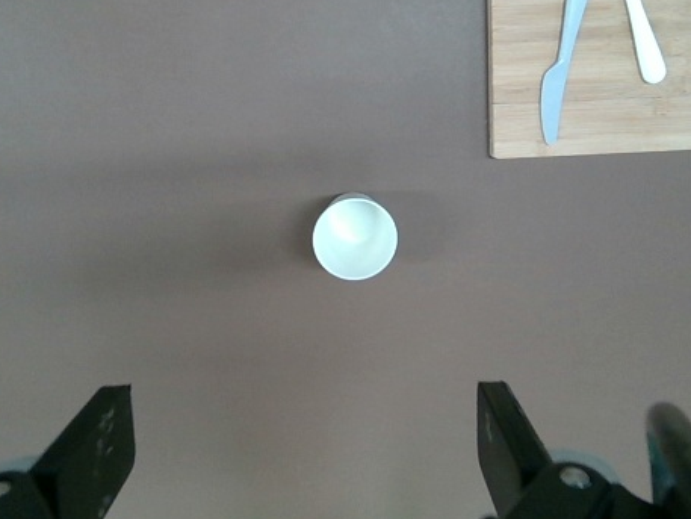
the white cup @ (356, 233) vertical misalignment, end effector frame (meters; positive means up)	-0.044
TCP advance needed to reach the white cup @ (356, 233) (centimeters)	42.5
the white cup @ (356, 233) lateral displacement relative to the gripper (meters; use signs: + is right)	+0.027
